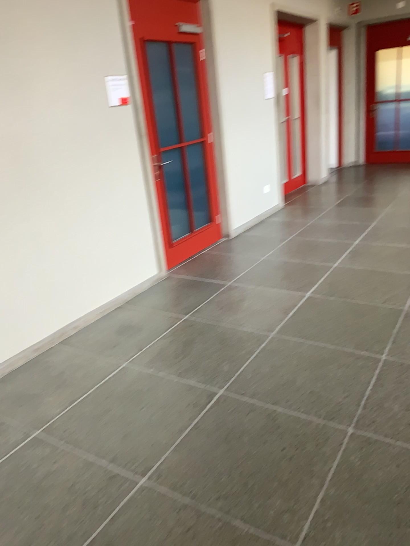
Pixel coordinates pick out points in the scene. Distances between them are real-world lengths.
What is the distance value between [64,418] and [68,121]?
76.4 inches

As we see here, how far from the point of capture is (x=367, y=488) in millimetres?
1803

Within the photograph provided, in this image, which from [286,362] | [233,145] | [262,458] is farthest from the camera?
[233,145]

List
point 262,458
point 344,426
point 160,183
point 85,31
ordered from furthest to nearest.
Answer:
point 160,183 > point 85,31 > point 344,426 > point 262,458

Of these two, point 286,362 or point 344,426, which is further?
point 286,362

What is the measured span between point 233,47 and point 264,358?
140 inches

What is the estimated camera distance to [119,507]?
1823 mm

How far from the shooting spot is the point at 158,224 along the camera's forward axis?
408cm

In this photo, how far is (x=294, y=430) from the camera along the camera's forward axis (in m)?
2.14

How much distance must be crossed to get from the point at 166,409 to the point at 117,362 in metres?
0.61

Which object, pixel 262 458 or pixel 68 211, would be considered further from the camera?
pixel 68 211

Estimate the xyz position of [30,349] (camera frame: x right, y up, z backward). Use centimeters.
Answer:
(-117, -52, -303)

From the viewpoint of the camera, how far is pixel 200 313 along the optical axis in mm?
3428

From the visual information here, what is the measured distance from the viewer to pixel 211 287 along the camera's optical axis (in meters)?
3.86

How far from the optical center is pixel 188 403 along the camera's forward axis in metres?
2.42

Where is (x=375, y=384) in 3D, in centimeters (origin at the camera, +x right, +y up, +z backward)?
(90, -60, -242)

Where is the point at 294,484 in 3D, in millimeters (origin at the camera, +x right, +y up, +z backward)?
(360, -863, -1850)

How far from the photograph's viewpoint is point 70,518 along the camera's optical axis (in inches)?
70.8

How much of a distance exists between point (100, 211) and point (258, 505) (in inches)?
94.6

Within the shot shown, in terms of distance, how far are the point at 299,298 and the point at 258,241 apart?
1.48 meters

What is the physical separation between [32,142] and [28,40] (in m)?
0.61

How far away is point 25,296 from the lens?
2.98 metres

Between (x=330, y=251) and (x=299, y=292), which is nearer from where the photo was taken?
(x=299, y=292)
